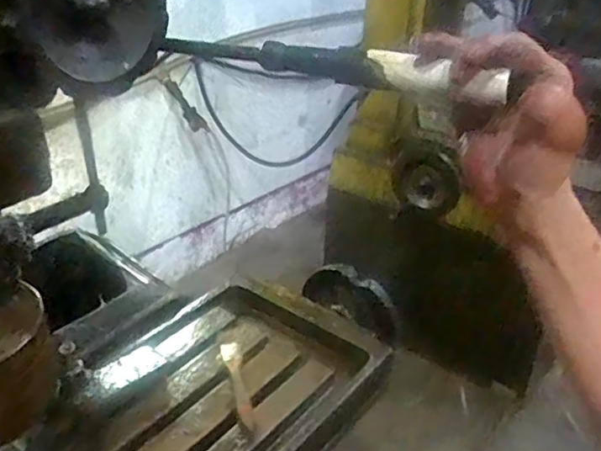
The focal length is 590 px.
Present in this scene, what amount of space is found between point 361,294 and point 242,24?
1.568 metres

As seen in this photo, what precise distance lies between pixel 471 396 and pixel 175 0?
149.8cm

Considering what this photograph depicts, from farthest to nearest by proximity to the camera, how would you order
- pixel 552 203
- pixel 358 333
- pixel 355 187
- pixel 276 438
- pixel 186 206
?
pixel 186 206 → pixel 355 187 → pixel 358 333 → pixel 276 438 → pixel 552 203

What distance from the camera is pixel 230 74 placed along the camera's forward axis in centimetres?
205.8

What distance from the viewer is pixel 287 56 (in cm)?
41.2

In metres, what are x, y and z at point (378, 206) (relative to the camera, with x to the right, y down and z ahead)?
(0.251, -0.063, 1.952)

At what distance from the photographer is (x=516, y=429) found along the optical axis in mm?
1679

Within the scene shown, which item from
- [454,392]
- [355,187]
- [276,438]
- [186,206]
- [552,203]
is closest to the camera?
[552,203]

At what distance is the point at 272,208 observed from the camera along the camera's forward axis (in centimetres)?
266.9

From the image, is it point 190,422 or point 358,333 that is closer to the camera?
point 190,422

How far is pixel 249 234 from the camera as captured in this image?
8.434 feet

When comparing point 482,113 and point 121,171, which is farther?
point 121,171

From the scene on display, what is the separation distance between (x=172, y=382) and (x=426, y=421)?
4.054 ft

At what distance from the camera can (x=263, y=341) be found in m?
0.719

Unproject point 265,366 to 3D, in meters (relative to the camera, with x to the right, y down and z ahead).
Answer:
(-0.040, 0.156, 0.664)

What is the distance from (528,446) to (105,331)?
1.351 m

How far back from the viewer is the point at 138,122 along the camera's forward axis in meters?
1.891

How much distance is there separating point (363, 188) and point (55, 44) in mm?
1639

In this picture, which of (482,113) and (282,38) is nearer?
(482,113)

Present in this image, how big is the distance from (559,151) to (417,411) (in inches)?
58.72

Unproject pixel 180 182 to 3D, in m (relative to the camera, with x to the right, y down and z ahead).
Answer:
(-0.448, -0.161, 2.175)

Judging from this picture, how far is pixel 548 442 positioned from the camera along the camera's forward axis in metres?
1.643

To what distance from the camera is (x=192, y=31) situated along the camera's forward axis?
77.04 inches
